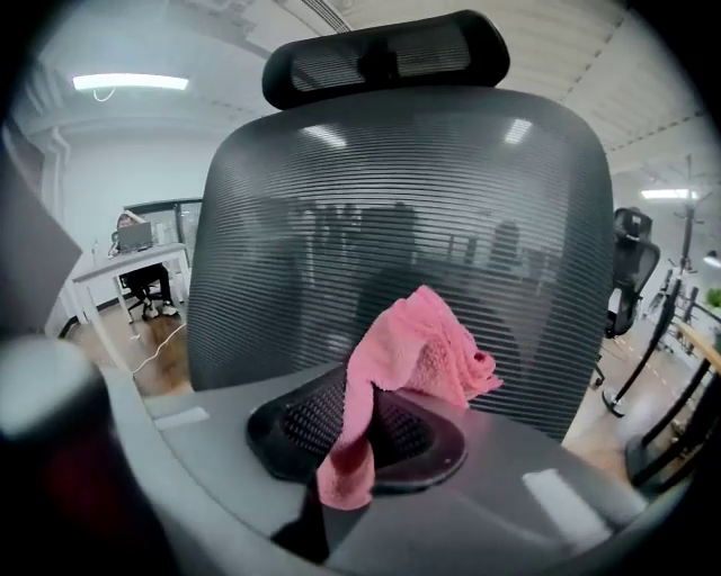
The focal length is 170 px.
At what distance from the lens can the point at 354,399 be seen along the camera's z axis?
92 mm

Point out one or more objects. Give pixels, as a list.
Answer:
- mesh [394,213]
- cloth [418,350]

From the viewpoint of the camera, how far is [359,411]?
0.295 feet

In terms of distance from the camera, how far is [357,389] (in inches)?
3.65

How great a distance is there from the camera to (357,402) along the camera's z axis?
0.092m
